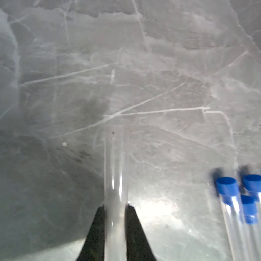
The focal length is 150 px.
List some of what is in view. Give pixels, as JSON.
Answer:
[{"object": "bare clear test tube", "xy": [114, 167]}]

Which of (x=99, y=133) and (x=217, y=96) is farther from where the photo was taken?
(x=217, y=96)

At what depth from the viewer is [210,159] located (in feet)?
0.468

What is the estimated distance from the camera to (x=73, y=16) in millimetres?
107

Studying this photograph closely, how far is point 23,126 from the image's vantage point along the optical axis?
9.5cm

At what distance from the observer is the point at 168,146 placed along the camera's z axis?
12.9 cm

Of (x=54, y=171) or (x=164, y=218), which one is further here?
(x=164, y=218)

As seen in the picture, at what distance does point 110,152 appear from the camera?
114 mm

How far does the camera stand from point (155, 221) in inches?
4.90

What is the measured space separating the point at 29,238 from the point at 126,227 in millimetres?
72

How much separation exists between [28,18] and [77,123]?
77 mm

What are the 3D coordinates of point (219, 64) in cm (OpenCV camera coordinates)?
(8.5, -6.0, 14.8)

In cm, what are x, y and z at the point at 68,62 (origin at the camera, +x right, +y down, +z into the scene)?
(-4.6, -4.7, 10.5)

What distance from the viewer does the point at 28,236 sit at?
0.095 meters

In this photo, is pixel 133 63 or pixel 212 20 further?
pixel 212 20

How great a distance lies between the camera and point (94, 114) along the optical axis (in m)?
0.110

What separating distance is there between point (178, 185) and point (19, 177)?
0.125 metres

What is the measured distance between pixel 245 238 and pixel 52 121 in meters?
0.206
